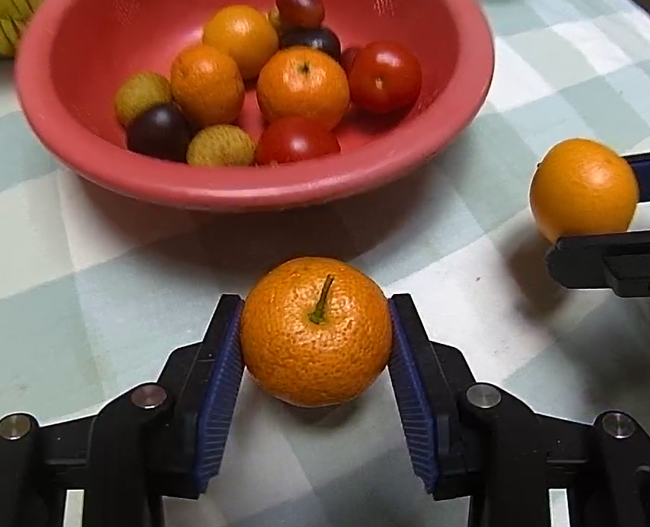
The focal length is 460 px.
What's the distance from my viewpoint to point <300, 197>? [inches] 4.7
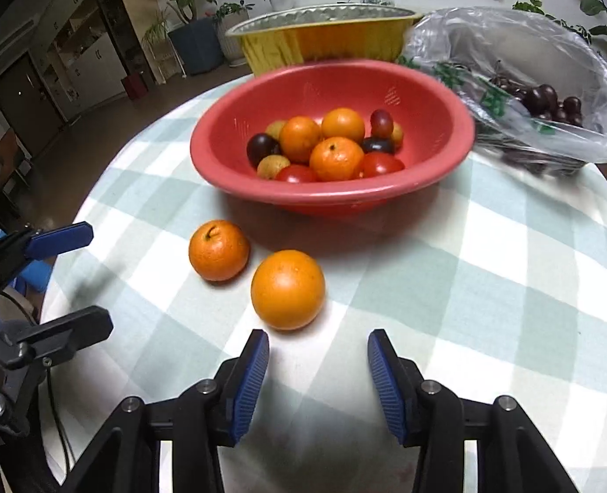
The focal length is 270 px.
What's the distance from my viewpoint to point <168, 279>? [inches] 6.9
